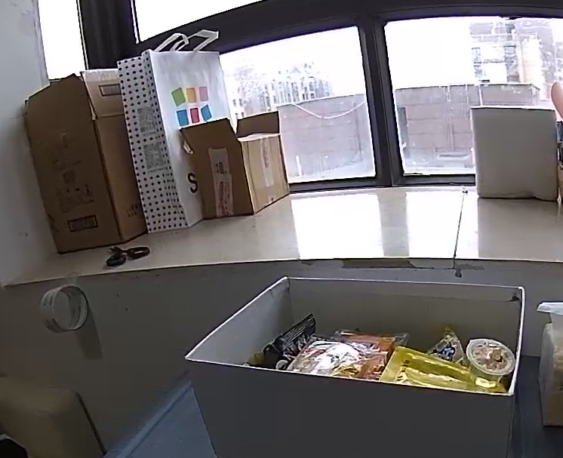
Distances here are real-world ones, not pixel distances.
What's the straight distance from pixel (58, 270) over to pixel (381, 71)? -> 32.6 inches
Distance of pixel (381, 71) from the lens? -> 41.0 inches
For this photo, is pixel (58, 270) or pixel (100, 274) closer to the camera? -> Pixel (100, 274)
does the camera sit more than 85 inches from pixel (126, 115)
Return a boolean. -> False
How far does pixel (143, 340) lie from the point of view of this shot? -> 30.1 inches
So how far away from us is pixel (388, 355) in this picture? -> 17.2 inches
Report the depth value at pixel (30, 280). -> 34.4 inches
